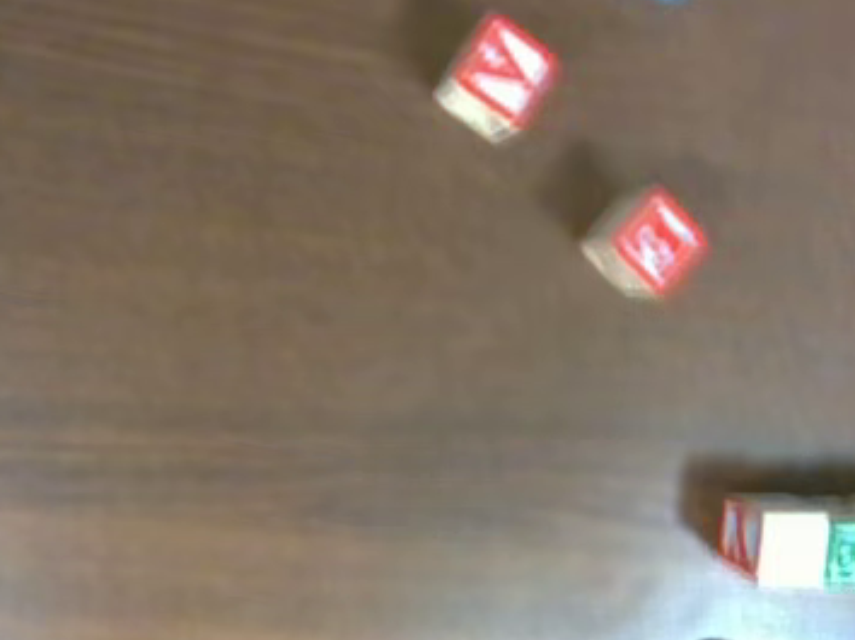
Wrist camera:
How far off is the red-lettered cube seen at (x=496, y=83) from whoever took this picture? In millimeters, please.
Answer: Estimated at 286 mm.
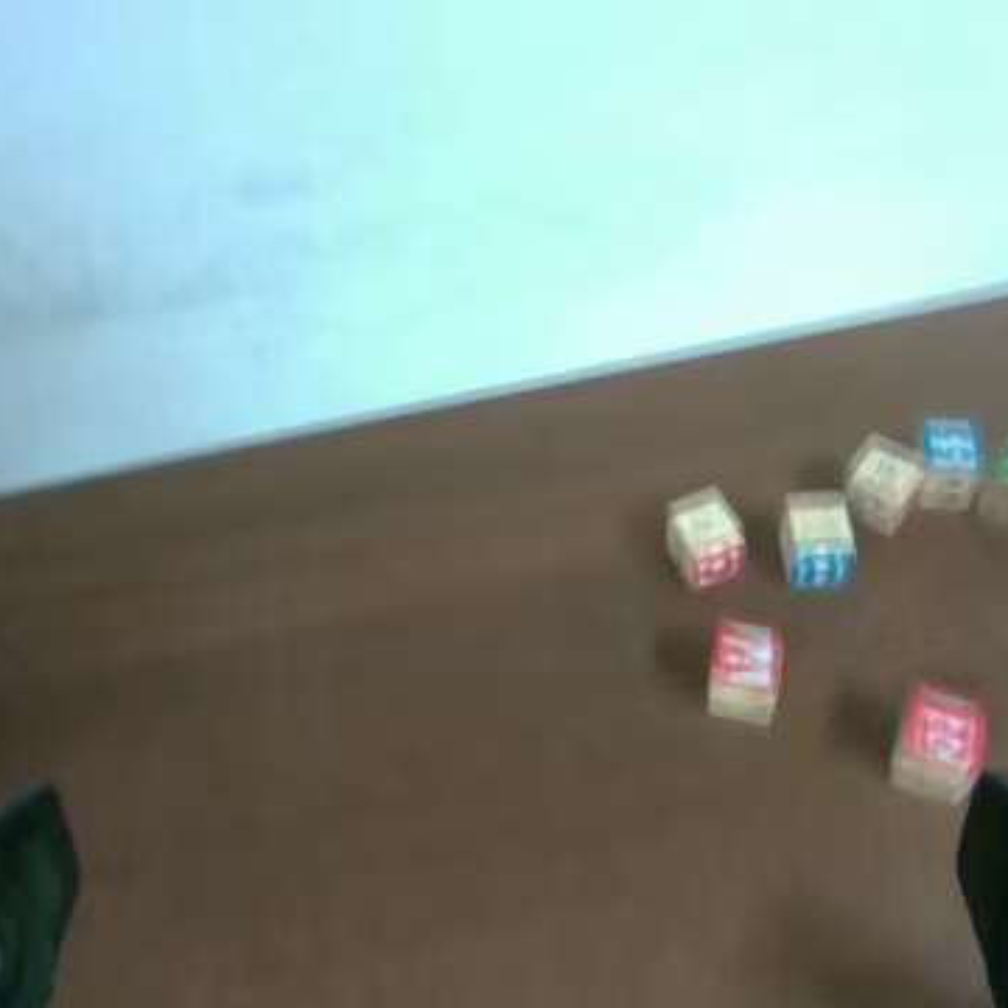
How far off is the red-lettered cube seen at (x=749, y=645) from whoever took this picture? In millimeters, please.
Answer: Estimated at 428 mm.
